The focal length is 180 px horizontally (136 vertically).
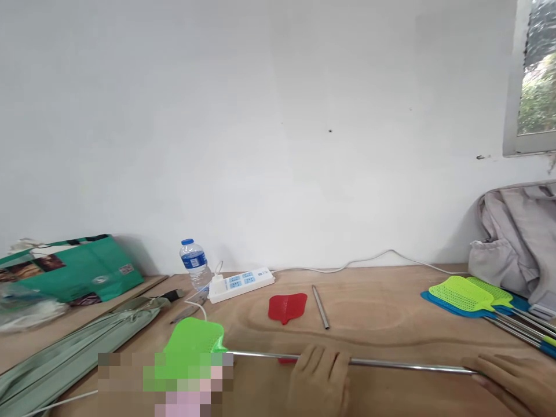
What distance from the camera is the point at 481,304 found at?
338 mm

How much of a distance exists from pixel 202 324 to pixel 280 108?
27.64 inches

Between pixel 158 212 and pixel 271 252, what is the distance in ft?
1.569

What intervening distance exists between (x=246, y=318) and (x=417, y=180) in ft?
2.266

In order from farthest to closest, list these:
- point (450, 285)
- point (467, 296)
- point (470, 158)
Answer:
point (470, 158), point (450, 285), point (467, 296)

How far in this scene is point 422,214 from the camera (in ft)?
1.704

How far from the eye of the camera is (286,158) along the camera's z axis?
0.581 meters

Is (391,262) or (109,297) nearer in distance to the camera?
(391,262)

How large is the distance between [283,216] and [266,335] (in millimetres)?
406

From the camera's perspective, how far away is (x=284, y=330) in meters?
0.417

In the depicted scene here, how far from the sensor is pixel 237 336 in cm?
43.9

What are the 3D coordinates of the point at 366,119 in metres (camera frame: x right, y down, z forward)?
(0.252, -0.332, 0.494)

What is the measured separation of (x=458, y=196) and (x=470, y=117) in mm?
284

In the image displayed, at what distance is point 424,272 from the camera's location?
0.518 meters

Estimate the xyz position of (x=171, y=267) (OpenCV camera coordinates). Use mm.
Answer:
(-441, 335, 863)

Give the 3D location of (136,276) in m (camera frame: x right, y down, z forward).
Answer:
(-0.553, 0.363, 0.835)

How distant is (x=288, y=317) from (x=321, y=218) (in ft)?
1.196

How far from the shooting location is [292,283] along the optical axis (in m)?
0.598

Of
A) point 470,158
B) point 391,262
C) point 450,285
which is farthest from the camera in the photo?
point 391,262

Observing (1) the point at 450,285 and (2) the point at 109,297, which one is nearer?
(1) the point at 450,285

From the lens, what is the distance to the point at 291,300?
510 millimetres

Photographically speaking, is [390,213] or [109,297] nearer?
[390,213]

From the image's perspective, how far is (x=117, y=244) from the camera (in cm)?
84.0
